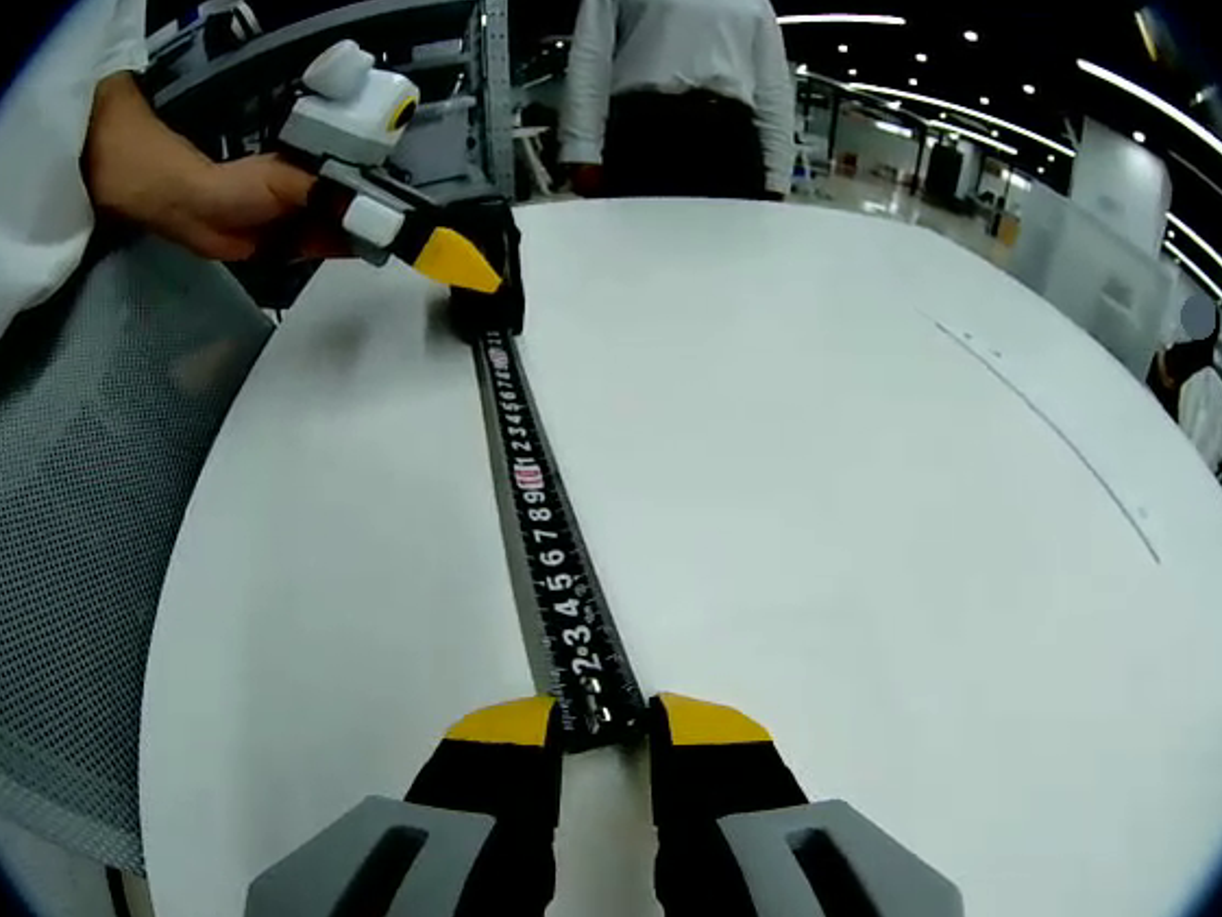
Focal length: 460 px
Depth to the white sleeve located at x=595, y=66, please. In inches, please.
Around 27.9 inches
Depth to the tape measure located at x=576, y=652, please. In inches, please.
Around 5.0 inches
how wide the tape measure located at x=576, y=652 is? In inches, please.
Around 1.0 inches
